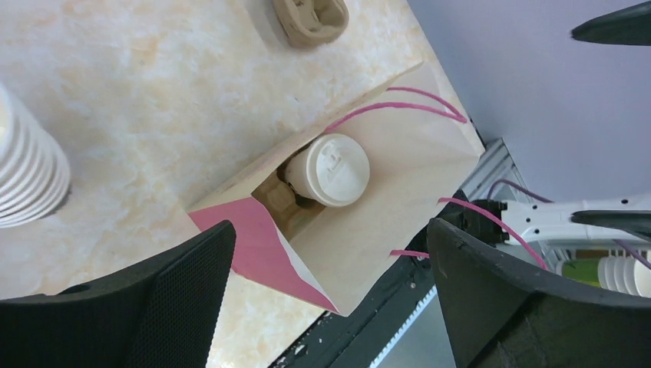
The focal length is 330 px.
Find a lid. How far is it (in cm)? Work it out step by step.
Location: (338, 168)
Edges: (338, 133), (338, 206)
Apparent span = 206 − 133 = 73 px
True span ≈ 8.8 cm
Distance from the camera = focal length × true span ÷ apparent span = 330 × 8.8 ÷ 73 = 39.8 cm
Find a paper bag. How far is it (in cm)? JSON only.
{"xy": [312, 248], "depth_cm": 39.2}
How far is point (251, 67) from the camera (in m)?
0.514
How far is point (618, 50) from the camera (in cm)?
55.8
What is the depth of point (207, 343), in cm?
11.7
